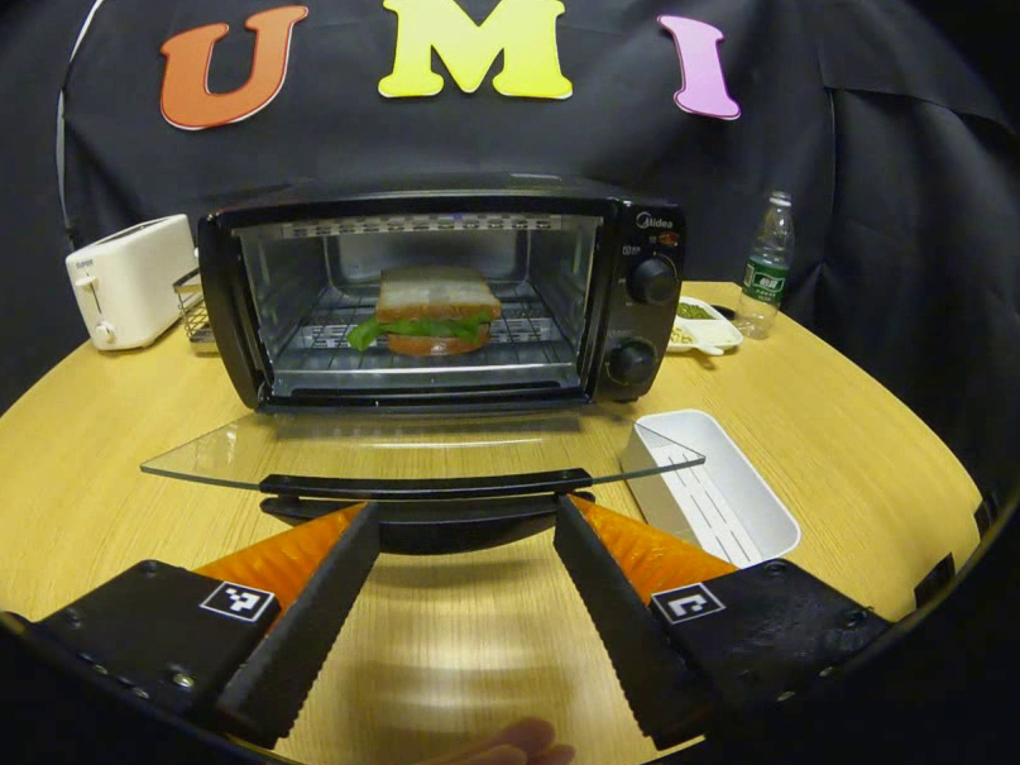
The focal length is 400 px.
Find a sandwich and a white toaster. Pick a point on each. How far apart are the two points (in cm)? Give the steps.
Sandwich: at (437, 309), depth ≈ 31.5 cm
White toaster: at (134, 305), depth ≈ 38.0 cm
Difference across the image ≈ 40.8 cm
Depth difference = 38.0 - 31.5 = 6.5 cm
Total distance = sqrt(difference across the image^2 + depth difference^2) = sqrt(40.8^2 + 6.5^2) = 41.3 cm
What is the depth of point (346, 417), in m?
0.320
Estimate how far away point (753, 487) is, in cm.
18.9
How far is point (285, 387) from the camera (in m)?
0.299
